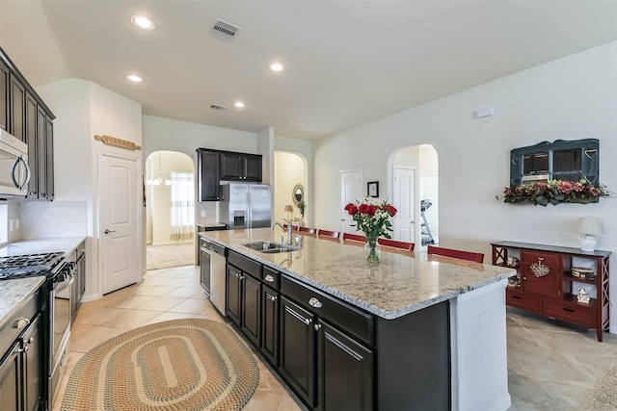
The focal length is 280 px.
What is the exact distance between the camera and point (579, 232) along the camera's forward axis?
2900 mm

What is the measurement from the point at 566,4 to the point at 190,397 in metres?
4.25

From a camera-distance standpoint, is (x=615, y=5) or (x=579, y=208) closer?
(x=615, y=5)

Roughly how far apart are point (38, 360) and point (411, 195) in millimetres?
5571

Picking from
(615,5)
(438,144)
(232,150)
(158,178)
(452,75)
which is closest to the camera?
(615,5)

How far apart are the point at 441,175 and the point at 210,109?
402 centimetres

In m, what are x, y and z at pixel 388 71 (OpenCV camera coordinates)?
(1.01, -1.68, 3.51)

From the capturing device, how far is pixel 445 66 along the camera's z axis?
11.1ft

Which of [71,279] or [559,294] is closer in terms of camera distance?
[71,279]

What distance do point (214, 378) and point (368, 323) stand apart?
1.51m

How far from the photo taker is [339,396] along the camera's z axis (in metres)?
1.44

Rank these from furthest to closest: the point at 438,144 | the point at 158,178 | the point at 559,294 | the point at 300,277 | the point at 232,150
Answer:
the point at 158,178, the point at 232,150, the point at 438,144, the point at 559,294, the point at 300,277

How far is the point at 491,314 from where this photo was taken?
169 cm

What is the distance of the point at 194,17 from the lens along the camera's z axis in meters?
2.46

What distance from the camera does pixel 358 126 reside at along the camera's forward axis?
599 cm

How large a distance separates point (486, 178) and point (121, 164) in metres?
5.30

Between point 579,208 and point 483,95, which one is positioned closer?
point 579,208

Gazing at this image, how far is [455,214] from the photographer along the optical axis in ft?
13.9

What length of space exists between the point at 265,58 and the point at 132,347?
323 cm

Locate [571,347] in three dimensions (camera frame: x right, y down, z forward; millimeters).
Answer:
(2411, 1309, 2561)

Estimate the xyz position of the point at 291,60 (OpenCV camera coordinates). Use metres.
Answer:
(-0.19, -1.67, 3.20)

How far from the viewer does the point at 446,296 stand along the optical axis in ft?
4.50

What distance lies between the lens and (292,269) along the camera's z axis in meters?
1.84
